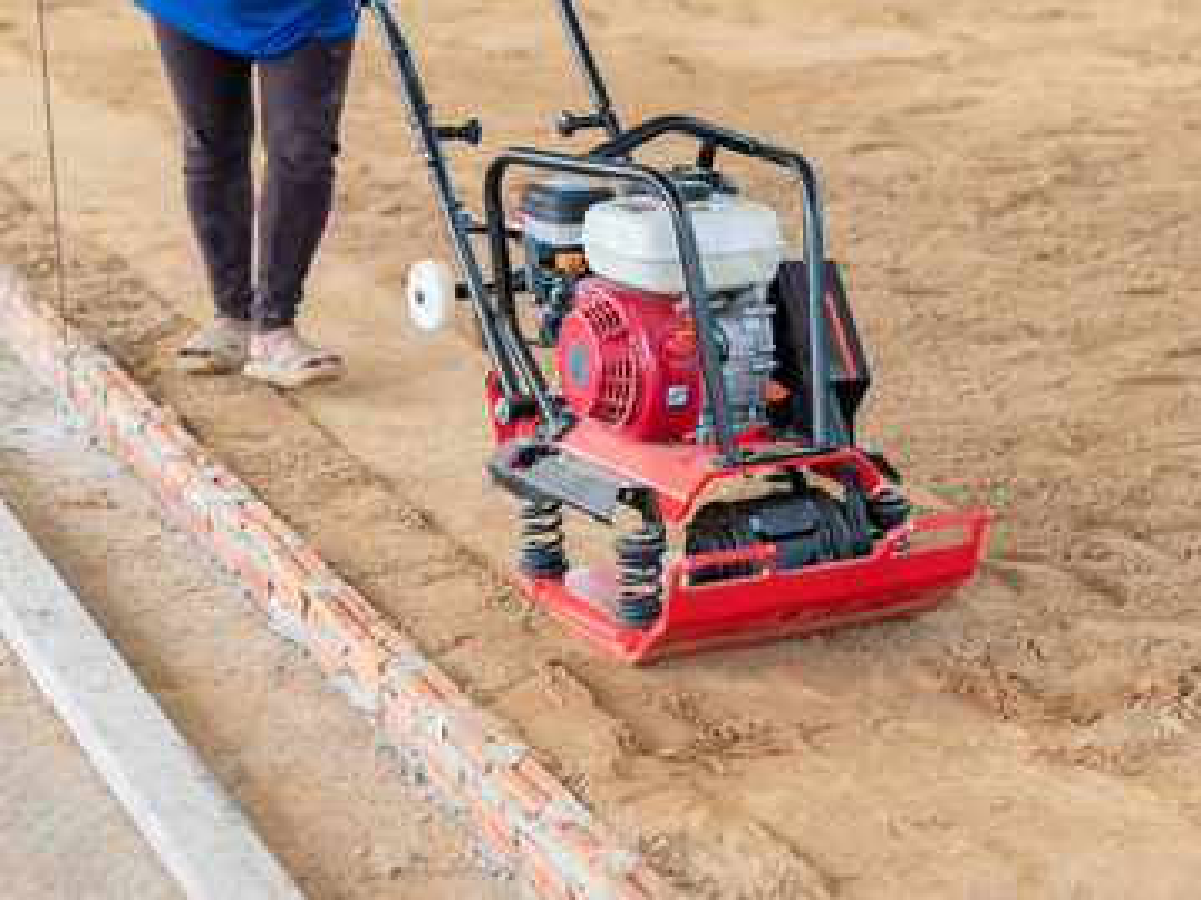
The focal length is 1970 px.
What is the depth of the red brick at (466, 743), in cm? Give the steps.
Edge pixels: (475, 726), (475, 768)
Actual span ≈ 7.1 cm
Span in pixels = 768 - 726 = 42 px
Distance = focal length × actual span / span in pixels = 1970 × 7.1 / 42 = 333.0 cm
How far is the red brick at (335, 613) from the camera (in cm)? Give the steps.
Edge pixels: (307, 609), (355, 609)
Actual span ≈ 9.1 cm
Span in pixels = 355 - 307 = 48 px
Distance = focal length × actual span / span in pixels = 1970 × 9.1 / 48 = 373.5 cm
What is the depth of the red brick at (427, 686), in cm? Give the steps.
Edge pixels: (398, 690), (463, 692)
Actual span ≈ 11.4 cm
Span in pixels = √((463 - 398)² + (692 - 690)²) = 65 px
Distance = focal length × actual span / span in pixels = 1970 × 11.4 / 65 = 345.5 cm
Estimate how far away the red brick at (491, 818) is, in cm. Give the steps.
Edge pixels: (470, 791), (513, 847)
Actual span ≈ 11.4 cm
Span in pixels = √((513 - 470)² + (847 - 791)²) = 71 px
Distance = focal length × actual span / span in pixels = 1970 × 11.4 / 71 = 316.3 cm
